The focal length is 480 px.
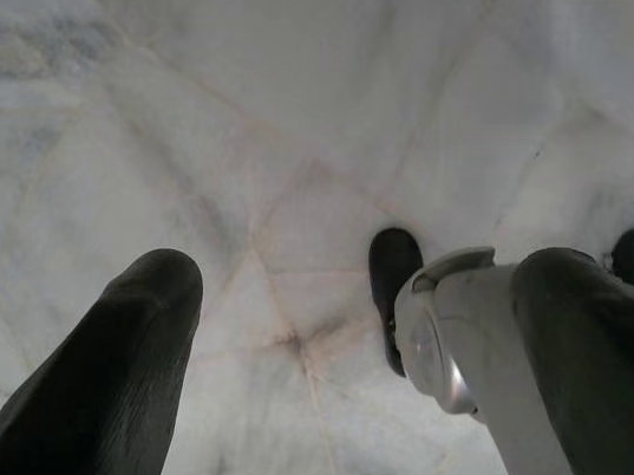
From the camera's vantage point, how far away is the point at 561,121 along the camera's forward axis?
0.589 metres

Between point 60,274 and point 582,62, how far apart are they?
2.336 ft

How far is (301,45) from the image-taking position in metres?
0.599

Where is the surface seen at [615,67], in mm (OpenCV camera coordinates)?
(362, -205, 581)

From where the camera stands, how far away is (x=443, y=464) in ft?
2.003

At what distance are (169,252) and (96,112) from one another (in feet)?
1.980

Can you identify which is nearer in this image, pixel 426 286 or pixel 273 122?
pixel 426 286

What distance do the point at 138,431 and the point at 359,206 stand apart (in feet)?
1.797

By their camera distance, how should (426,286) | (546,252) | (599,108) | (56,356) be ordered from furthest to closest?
(599,108) → (426,286) → (546,252) → (56,356)

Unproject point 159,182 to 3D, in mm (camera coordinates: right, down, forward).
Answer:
(-200, -70, 621)

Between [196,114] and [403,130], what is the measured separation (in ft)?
0.850

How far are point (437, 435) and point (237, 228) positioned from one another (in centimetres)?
36.8

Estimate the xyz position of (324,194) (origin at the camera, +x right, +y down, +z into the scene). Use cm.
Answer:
(0.9, -5.4, 60.8)

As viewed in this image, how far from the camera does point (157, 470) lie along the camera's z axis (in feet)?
0.263

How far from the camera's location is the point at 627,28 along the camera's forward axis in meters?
0.578

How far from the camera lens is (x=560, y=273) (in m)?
0.090

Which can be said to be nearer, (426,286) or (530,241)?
(426,286)

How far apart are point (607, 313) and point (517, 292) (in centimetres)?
2.8

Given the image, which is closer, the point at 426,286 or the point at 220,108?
the point at 426,286

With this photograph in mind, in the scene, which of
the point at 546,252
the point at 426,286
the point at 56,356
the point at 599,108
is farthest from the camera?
the point at 599,108

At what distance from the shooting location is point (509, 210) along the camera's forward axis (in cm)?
59.8

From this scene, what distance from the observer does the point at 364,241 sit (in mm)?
607

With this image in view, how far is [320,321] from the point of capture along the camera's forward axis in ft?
2.014
